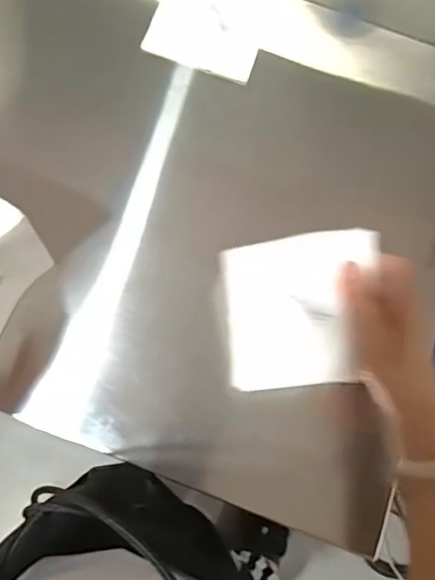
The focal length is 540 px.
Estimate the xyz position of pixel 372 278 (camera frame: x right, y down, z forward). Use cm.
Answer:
(12.0, -0.8, 41.9)

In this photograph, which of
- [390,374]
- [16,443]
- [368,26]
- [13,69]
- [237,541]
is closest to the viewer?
[390,374]

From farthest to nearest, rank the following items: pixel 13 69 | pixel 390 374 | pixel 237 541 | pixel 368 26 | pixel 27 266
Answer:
1. pixel 237 541
2. pixel 13 69
3. pixel 368 26
4. pixel 27 266
5. pixel 390 374

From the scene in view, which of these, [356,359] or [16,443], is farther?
[16,443]

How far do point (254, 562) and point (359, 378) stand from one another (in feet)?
2.691

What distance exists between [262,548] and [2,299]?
96.7 cm

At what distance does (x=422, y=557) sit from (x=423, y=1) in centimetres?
52.4

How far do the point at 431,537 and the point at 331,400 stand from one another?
274 mm

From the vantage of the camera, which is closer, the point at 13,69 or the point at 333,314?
the point at 333,314

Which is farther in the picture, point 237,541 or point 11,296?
point 237,541

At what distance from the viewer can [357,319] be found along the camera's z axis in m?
0.420

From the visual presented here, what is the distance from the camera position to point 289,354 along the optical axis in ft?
1.417

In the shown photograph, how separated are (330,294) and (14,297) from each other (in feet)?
0.875

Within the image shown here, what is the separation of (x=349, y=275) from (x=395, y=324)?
0.164ft

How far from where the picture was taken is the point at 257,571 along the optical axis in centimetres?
104.7

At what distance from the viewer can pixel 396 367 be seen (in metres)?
0.406

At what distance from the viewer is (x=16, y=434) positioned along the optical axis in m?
1.323

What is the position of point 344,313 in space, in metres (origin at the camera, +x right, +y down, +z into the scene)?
(0.099, 0.018, 0.423)

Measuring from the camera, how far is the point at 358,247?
421mm

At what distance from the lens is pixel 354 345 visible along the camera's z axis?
16.48 inches

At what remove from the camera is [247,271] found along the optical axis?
0.446 m

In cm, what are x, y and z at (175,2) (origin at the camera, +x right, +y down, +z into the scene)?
(-4.4, -29.5, 55.4)

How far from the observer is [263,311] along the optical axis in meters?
0.442
